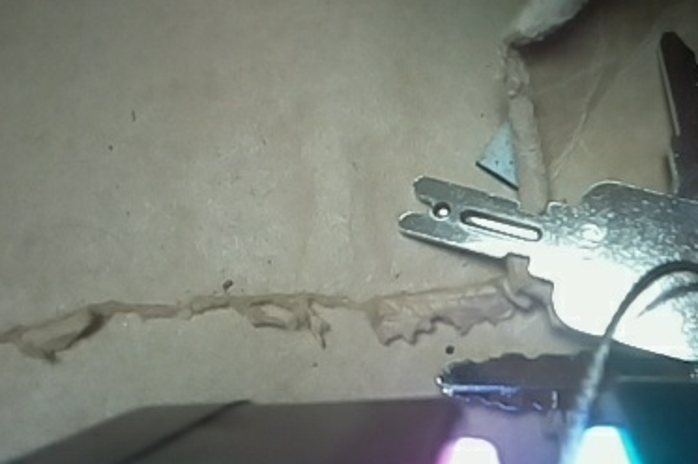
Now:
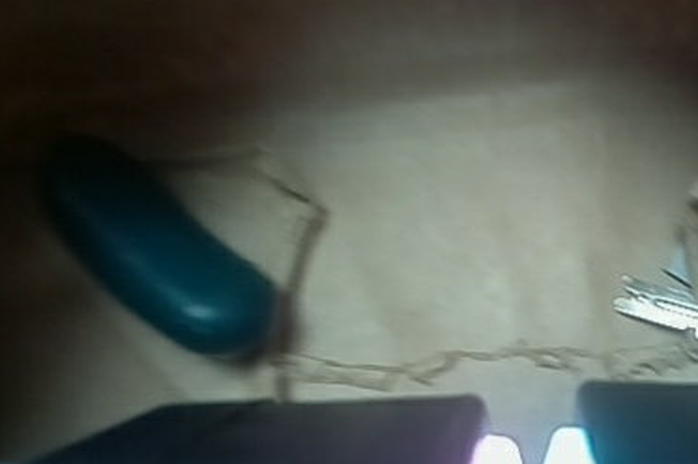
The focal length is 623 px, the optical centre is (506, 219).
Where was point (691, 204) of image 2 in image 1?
[515, 46]
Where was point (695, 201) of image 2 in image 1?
[521, 40]
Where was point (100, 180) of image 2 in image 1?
out of view
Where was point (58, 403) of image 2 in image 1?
out of view
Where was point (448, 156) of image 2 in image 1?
out of view
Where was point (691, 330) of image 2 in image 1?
[520, 260]
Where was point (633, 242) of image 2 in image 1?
[429, 118]
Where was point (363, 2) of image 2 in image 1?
out of view
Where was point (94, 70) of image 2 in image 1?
out of view
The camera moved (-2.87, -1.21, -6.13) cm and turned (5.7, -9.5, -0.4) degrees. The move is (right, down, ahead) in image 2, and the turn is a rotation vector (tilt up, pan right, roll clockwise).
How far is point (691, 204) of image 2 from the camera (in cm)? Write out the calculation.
Same point in image 1: (515, 46)
Lens distortion: small
With the camera's turn undone = (515, 46) rotated by (-5.7, 9.5, 0.4) degrees = (619, 109)
Shift in y = 109 − 204 = -95 px
Pixels from centre = 109 − 219 = -110 px
Depth = (focal length × move down − pixels from centre × move ahead) / shift = (623 × (-1.21) − (-110) × (-6.13)) / (-95) = (-753.83 − 674.3) / (-95) = -1428.13 / (-95) = 15.0 cm
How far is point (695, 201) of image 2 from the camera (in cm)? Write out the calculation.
Same point in image 1: (521, 40)
Lens distortion: small
With the camera's turn undone = (521, 40) rotated by (-5.7, 9.5, 0.4) degrees = (625, 103)
Shift in y = 103 − 201 = -98 px
Pixels from centre = 103 − 219 = -116 px
Depth = (focal length × move down − pixels from centre × move ahead) / shift = (623 × (-1.21) − (-116) × (-6.13)) / (-98) = (-753.83 − 711.08) / (-98) = -1464.91 / (-98) = 14.9 cm
